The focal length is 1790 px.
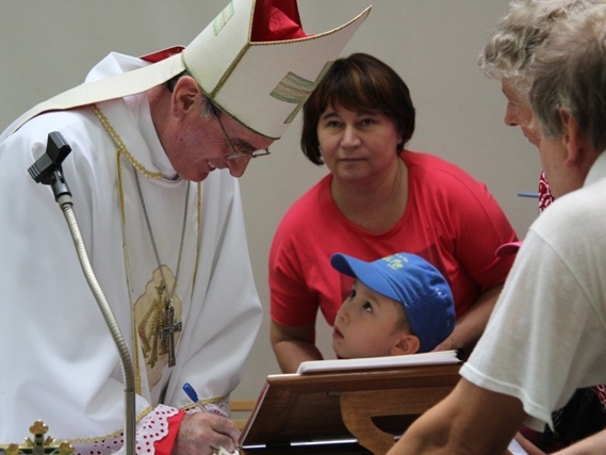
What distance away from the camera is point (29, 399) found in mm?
4541

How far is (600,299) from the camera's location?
8.95 ft

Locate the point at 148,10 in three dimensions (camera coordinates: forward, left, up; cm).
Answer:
(837, 72, 102)

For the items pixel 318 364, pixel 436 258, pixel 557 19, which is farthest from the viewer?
pixel 436 258

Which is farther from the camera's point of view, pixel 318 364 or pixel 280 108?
pixel 280 108

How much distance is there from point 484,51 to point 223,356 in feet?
4.28

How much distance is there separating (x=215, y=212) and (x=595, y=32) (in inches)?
116

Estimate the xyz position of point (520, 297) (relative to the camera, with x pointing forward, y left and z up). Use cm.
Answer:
(280, -34, -11)

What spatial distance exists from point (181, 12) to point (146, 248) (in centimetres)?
321

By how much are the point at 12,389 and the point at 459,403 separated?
1.89 metres

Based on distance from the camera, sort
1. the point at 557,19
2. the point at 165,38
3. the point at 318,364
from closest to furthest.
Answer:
1. the point at 318,364
2. the point at 557,19
3. the point at 165,38

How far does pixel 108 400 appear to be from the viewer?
468cm

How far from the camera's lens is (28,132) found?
4.88 metres

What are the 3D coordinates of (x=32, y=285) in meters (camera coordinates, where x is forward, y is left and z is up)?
(4.67, 0.71, -0.15)

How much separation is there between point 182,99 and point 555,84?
237 centimetres

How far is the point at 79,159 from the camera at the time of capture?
4.96 meters

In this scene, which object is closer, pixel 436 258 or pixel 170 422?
pixel 170 422

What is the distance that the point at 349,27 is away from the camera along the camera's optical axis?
5.18 m

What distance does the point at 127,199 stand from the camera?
17.2 ft

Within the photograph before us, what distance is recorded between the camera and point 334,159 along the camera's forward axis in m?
6.64

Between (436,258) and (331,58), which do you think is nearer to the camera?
(331,58)

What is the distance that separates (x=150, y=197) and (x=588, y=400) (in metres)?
1.45

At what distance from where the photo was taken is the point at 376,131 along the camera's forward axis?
665 centimetres
